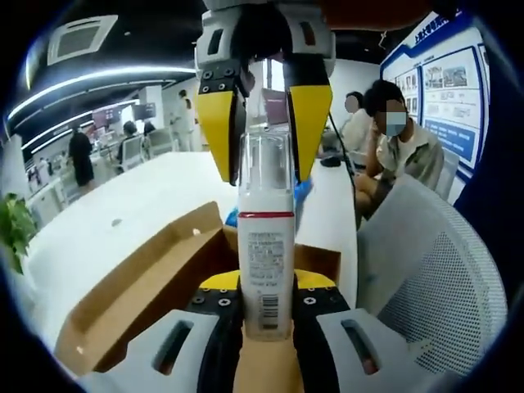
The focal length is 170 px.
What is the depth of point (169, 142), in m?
2.68
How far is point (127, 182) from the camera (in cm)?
62.9
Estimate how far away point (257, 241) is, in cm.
7.8
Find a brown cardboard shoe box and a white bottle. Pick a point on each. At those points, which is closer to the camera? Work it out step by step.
Brown cardboard shoe box: pixel (157, 280), depth ≈ 14.9 cm
White bottle: pixel (266, 214), depth ≈ 7.9 cm
Comparison: 7.9 < 14.9
Answer: white bottle
